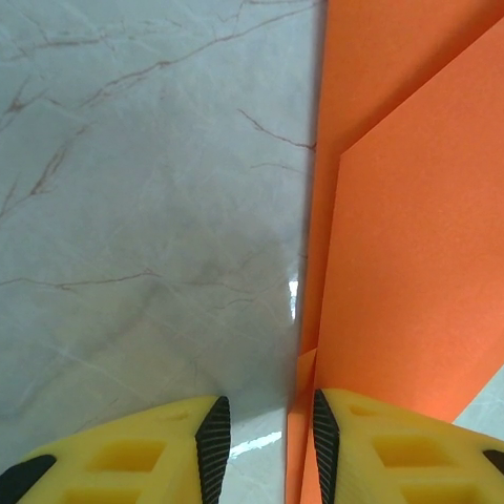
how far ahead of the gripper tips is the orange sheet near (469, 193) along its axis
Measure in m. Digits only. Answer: 0.027
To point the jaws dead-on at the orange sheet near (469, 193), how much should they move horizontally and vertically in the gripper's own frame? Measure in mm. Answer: right by 49 / up by 42
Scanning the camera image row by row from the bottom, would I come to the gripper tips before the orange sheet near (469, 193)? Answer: yes
